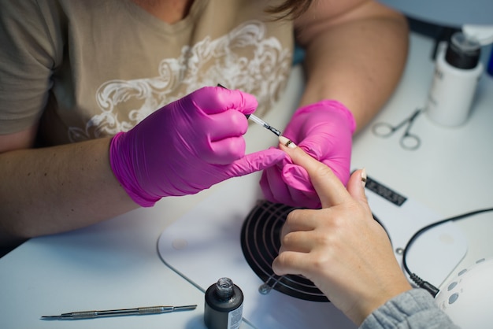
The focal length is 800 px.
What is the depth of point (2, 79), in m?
0.619
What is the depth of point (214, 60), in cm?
74.8
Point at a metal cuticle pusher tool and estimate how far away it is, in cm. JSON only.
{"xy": [118, 312], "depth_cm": 61.2}
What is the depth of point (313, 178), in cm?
63.5
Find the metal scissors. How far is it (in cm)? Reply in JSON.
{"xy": [407, 135], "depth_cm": 81.0}
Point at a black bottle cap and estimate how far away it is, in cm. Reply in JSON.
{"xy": [463, 52], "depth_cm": 77.3}
